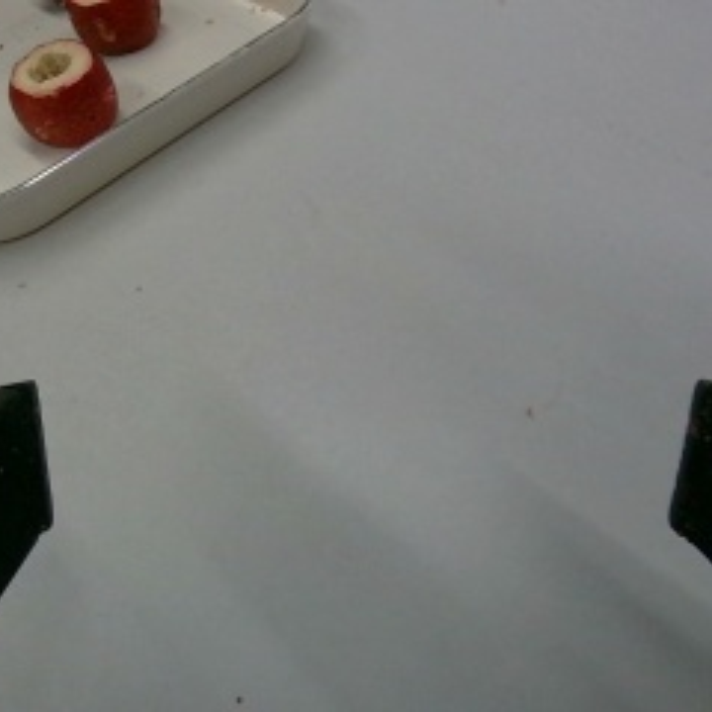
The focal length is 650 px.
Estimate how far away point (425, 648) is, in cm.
10.9
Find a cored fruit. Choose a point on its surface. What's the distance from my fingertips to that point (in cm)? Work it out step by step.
Where the fingertips would meet: pixel (349, 392), depth ~ 11.2 cm
Cored fruit: pixel (60, 93), depth ~ 18.0 cm
Ahead = object depth - fingertip depth = 18.0 - 11.2 = 6.8 cm
Right of the fingertips ~ -7.5 cm
Down from the fingertips ~ -8.0 cm
Straight-line distance = sqrt(ahead**2 + right**2 + down**2) = sqrt(6.8**2 + (-7.5)**2 + (-8.0)**2) = 12.9 cm
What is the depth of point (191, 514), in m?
0.13
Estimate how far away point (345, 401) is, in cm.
13.9
